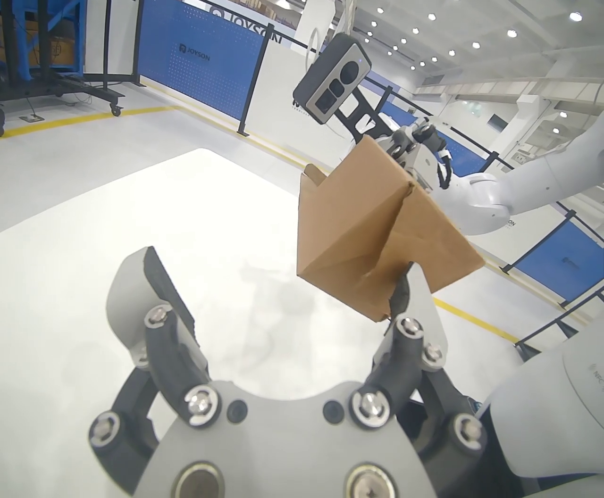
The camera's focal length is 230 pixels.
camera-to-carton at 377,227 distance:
0.12 m
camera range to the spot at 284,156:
3.02 m
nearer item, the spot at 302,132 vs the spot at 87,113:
the spot at 87,113
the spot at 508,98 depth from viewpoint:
4.01 m
